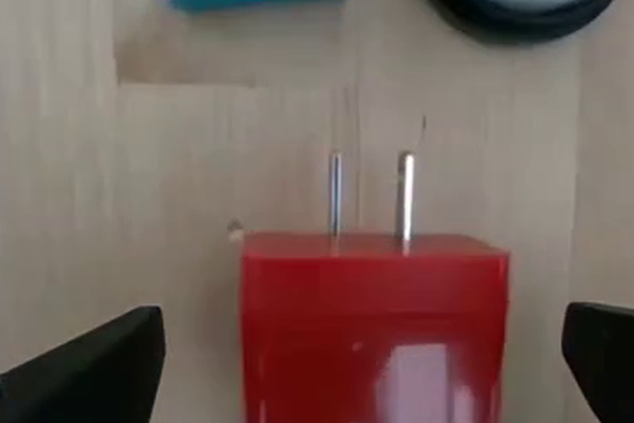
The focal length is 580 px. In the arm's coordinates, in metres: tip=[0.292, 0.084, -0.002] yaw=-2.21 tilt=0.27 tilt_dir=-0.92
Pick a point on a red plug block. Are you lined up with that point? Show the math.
Red plug block: pixel (373, 388)
Going straight down, the gripper lands at: (372, 330)
Offset right in the picture ~ -0.002 m
Offset up in the picture ~ -0.006 m
Picture right, in the arm's axes = (cos(yaw), sin(yaw)) = (cos(-2.21), sin(-2.21)) = (-0.597, -0.803)
Picture up, in the arm's axes = (-sin(yaw), cos(yaw)) = (0.803, -0.597)
Move = offset right * picture right + offset up * picture up = -0.002 * (-0.597, -0.803) + (-0.006) * (0.803, -0.597) = (-0.004, 0.005) m
Target = tip + move = (0.292, 0.084) + (-0.004, 0.005) = (0.288, 0.089) m
Distance to move = sqrt((-0.004)**2 + 0.005**2) = 0.006 m
Lined up (within 0.02 m)? 0.006 < 0.02, so yes
